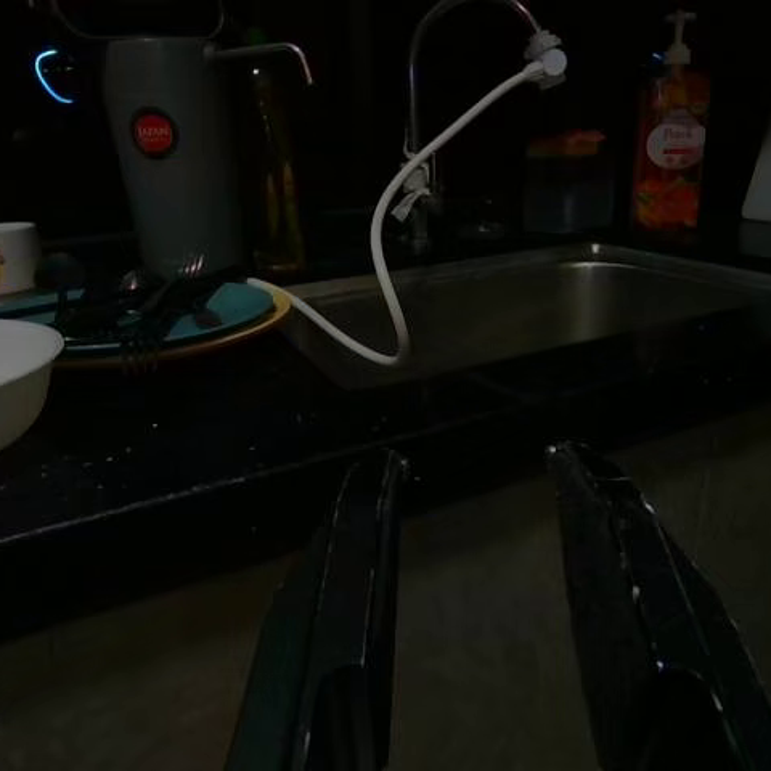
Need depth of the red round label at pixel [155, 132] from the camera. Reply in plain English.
The estimated depth of the red round label at pixel [155, 132] from the camera is 61.8 centimeters.
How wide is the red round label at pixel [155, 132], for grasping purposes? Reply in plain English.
Width-wise, the red round label at pixel [155, 132] comes in at 4.0 centimeters.
